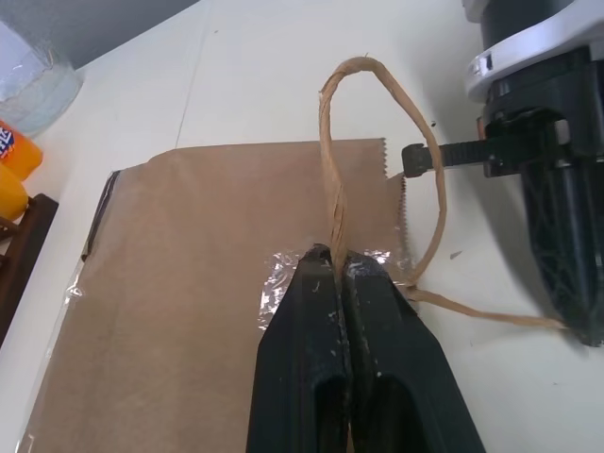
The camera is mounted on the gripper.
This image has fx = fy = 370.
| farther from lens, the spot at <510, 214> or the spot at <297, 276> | The spot at <510, 214>. |
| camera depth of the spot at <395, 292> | 7.1 centimetres. |
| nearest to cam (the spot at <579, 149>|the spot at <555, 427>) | The spot at <579, 149>. |
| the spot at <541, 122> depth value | 13.5 centimetres. |
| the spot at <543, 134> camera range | 13.5 centimetres. |
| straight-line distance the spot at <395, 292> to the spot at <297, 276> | 2.0 centimetres. |
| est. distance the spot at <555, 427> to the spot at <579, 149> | 10.6 centimetres. |
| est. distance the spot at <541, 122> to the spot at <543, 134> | 0.5 centimetres. |
